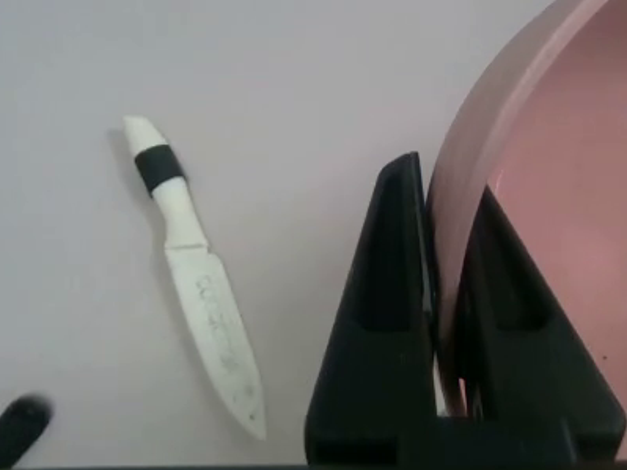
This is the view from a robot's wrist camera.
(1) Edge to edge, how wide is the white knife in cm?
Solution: 2.8 centimetres
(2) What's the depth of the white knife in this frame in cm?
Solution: 28.3 centimetres
